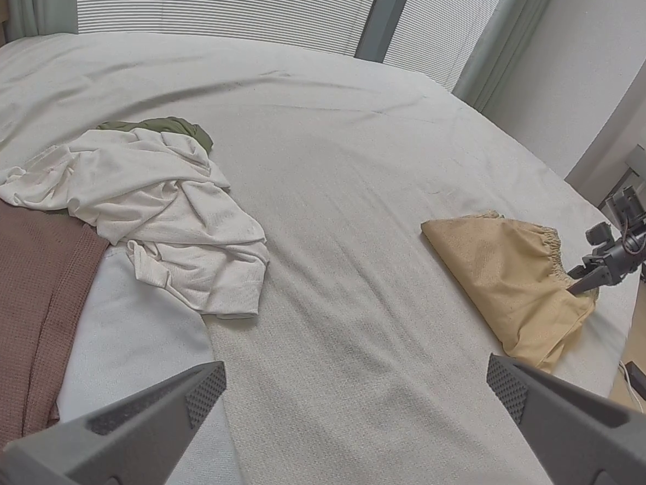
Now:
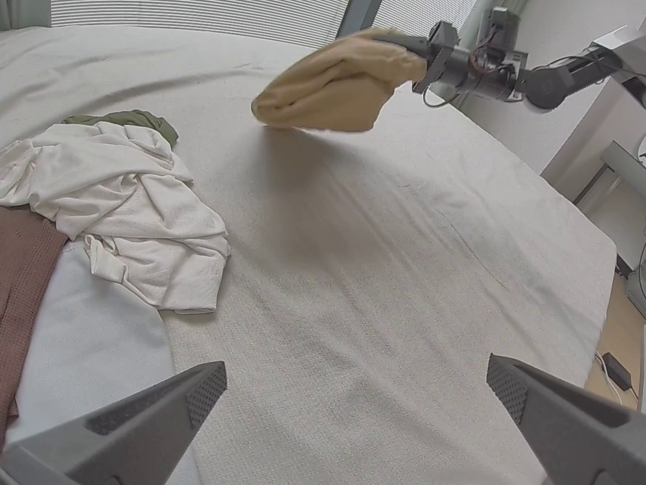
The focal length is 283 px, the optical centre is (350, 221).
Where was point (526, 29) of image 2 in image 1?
[548, 29]
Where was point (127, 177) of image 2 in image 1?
[168, 184]
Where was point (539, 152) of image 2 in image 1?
[564, 156]
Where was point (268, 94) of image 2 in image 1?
moved
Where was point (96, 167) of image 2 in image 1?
[136, 174]
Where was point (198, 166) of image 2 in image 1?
[233, 173]
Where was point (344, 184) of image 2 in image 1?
[376, 191]
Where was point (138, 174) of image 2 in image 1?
[179, 181]
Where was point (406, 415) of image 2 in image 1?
[440, 420]
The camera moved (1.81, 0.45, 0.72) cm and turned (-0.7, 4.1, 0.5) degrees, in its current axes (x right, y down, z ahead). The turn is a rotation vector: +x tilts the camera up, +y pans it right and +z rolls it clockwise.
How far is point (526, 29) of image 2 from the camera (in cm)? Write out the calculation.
Same point in image 1: (548, 29)
Lens distortion: too large to triangulate
Estimated depth ≈ 149.8 cm
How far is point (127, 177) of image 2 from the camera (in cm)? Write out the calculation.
Same point in image 1: (168, 184)
Lens distortion: too large to triangulate
Estimated depth ≈ 23.0 cm
